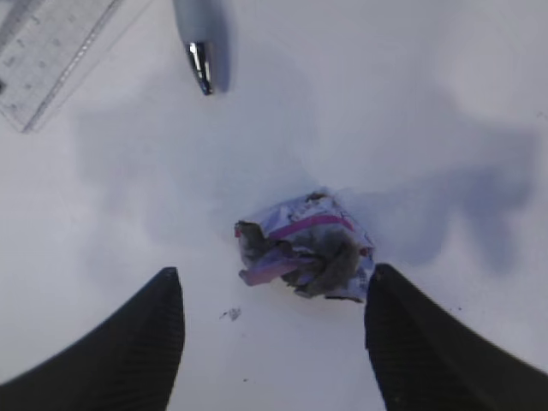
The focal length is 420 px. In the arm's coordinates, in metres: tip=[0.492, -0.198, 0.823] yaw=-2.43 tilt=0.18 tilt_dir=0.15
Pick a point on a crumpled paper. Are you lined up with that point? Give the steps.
Crumpled paper: at (304, 248)
Going straight down, the gripper lands at: (275, 259)
Offset right in the image ≈ 0.008 m
Offset up in the image ≈ 0.005 m
Image right, in the arm's axes = (cos(yaw), sin(yaw)) = (cos(-2.43), sin(-2.43)) = (-0.757, -0.653)
Image up, in the arm's axes = (-sin(yaw), cos(yaw)) = (0.653, -0.757)
Move = offset right * image right + offset up * image up = 0.008 * (-0.757, -0.653) + 0.005 * (0.653, -0.757) = (-0.003, -0.009) m
Target = tip + move = (0.492, -0.198) + (-0.003, -0.009) = (0.489, -0.207) m
Length of the move = sqrt((-0.003)^2 + (-0.009)^2) = 0.009 m
Lined up (within 0.02 m)? 0.009 < 0.02, so yes
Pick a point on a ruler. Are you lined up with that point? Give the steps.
Ruler: at (53, 53)
Going straight down, the gripper lands at: (275, 259)
Offset right in the image ≈ -0.080 m
Offset up in the image ≈ 0.060 m
Image right, in the arm's axes = (cos(yaw), sin(yaw)) = (cos(-2.43), sin(-2.43)) = (-0.757, -0.653)
Image up, in the arm's axes = (-sin(yaw), cos(yaw)) = (0.653, -0.757)
Move = offset right * image right + offset up * image up = -0.080 * (-0.757, -0.653) + 0.060 * (0.653, -0.757) = (0.100, 0.007) m
Target = tip + move = (0.492, -0.198) + (0.100, 0.007) = (0.592, -0.191) m
Length of the move = sqrt(0.100^2 + 0.007^2) = 0.100 m
Lined up (within 0.02 m)? 0.100 >= 0.02, so no
